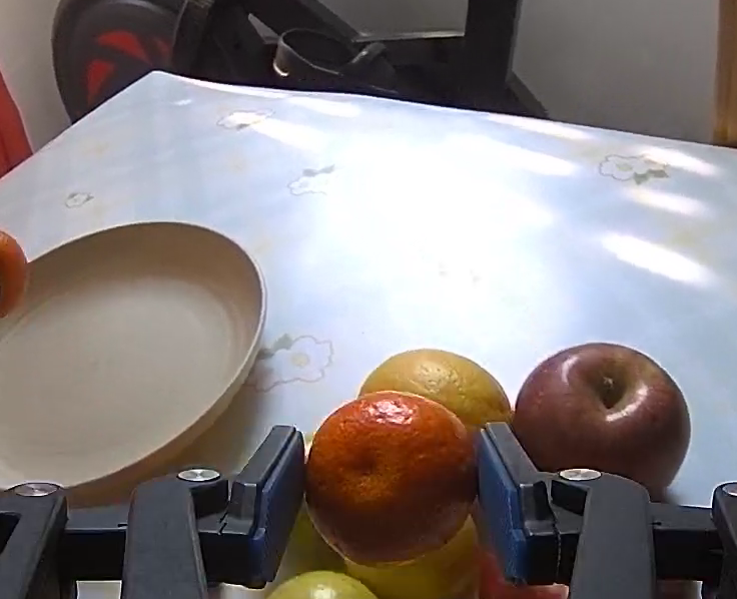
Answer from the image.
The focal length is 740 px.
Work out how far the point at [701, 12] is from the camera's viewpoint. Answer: 97.7 centimeters
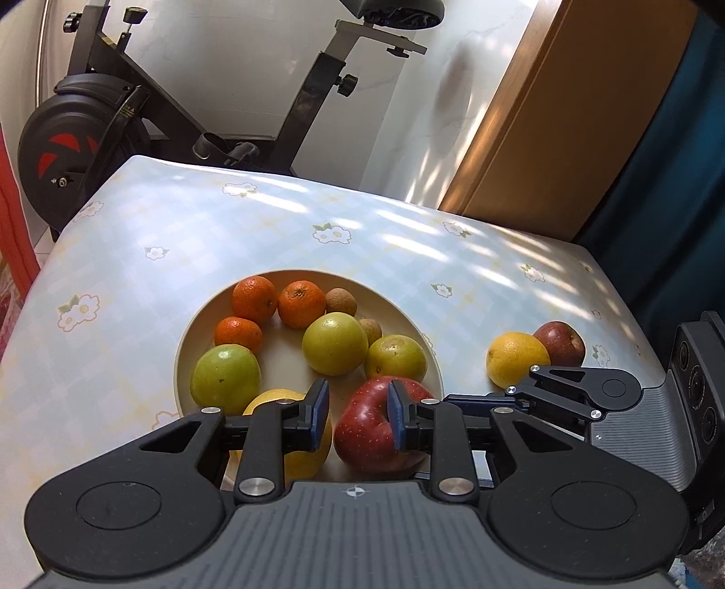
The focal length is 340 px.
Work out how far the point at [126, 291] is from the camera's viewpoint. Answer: 24.9 centimeters
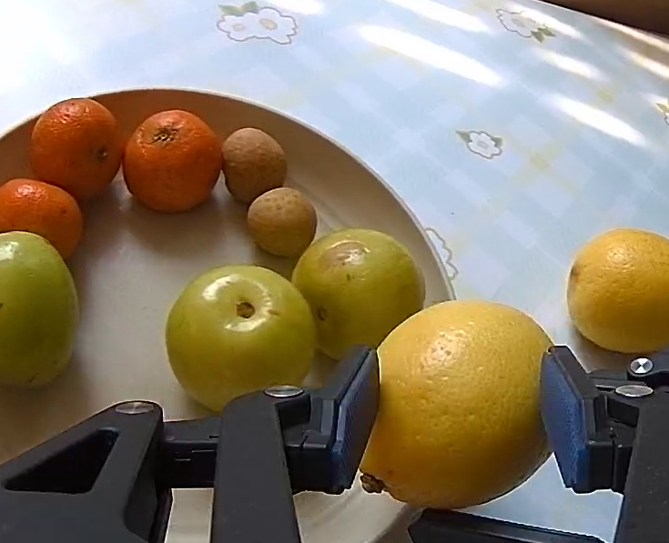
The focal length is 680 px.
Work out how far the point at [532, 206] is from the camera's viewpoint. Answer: 33.6 centimeters
